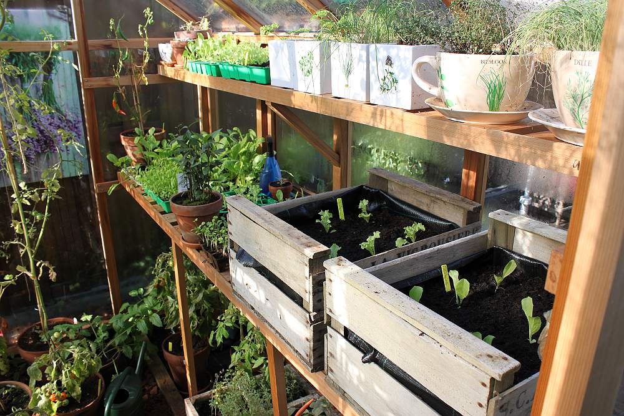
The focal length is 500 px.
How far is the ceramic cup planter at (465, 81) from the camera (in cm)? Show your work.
Edges: (412, 77), (532, 81)
True size ~ 21.5 cm
Size in pixels = sqrt((532 - 412)**2 + (81 - 77)**2) = 120 px
Depth = focal length * true size / size in pixels = 500 * 21.5 / 120 = 89.6 cm
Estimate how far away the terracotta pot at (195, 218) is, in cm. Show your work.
Edges: (188, 191), (188, 245)
True size ~ 20.4 cm
Size in pixels = 245 - 191 = 54 px
Depth = focal length * true size / size in pixels = 500 * 20.4 / 54 = 188.9 cm
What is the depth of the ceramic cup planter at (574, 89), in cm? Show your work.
Edges: (578, 50), (567, 126)
True size ~ 11.0 cm
Size in pixels = sqrt((578 - 567)**2 + (126 - 50)**2) = 77 px
Depth = focal length * true size / size in pixels = 500 * 11.0 / 77 = 71.4 cm
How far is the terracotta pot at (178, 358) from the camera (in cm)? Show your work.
Edges: (180, 333), (180, 390)
True size ~ 34.5 cm
Size in pixels = 390 - 333 = 57 px
Depth = focal length * true size / size in pixels = 500 * 34.5 / 57 = 302.6 cm
